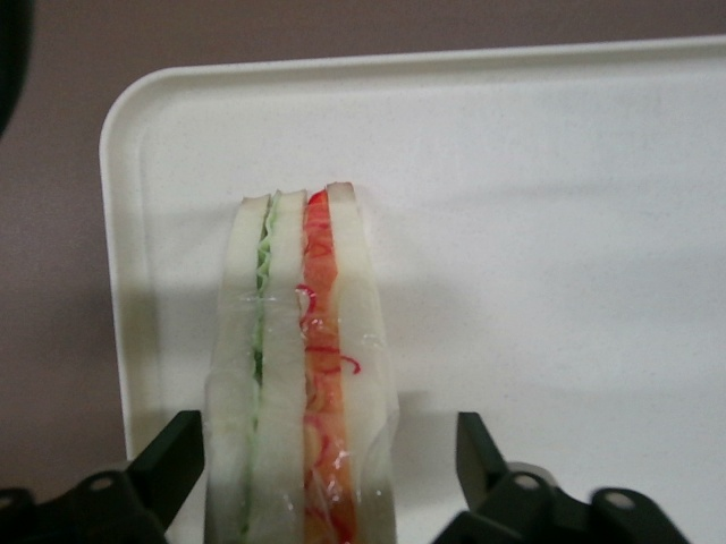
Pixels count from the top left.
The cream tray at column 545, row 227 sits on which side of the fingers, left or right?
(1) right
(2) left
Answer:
1
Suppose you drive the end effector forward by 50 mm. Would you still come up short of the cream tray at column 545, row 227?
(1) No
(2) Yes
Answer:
1
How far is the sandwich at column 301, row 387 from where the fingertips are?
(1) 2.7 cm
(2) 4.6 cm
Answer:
2
